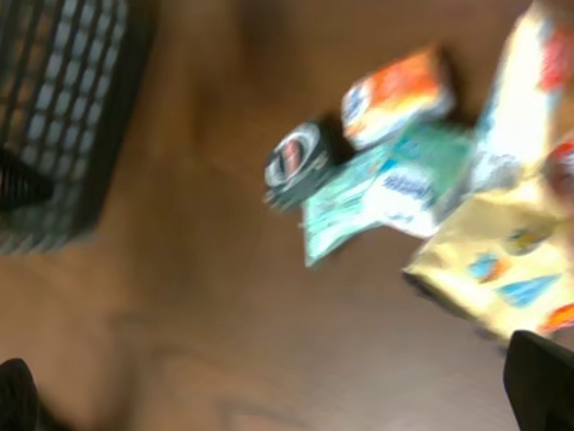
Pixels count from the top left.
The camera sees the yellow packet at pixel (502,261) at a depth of 24 cm.
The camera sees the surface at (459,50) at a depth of 36 cm.
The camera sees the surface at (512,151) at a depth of 26 cm.
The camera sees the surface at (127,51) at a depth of 57 cm.
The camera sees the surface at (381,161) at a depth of 36 cm.
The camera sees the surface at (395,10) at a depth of 40 cm.
